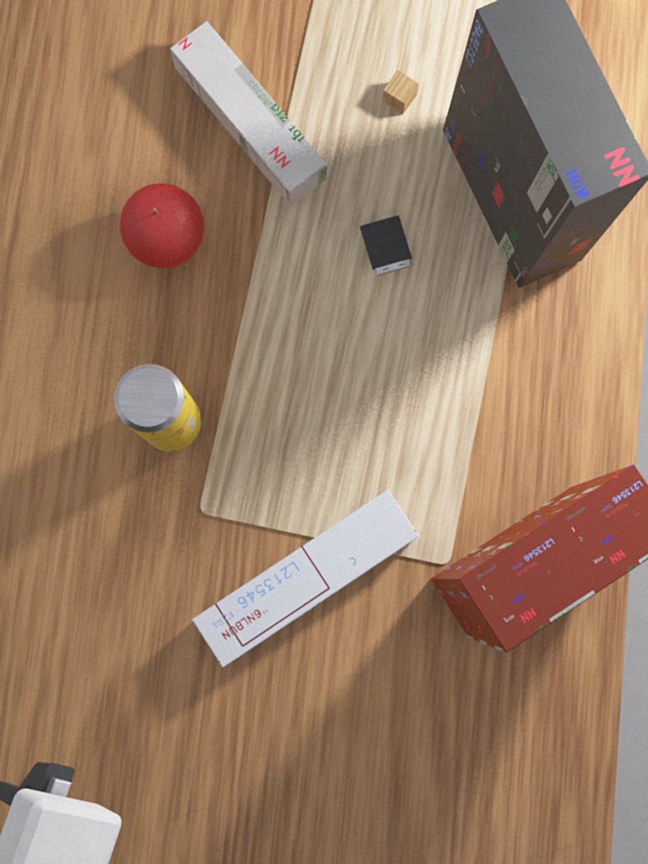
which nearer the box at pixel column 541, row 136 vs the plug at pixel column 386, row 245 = the box
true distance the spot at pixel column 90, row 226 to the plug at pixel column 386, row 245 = 10.5 inches
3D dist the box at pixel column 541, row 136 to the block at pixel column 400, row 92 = 9.5 inches
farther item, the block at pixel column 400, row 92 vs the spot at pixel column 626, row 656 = the spot at pixel column 626, row 656
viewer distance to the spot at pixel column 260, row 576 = 35.8 inches
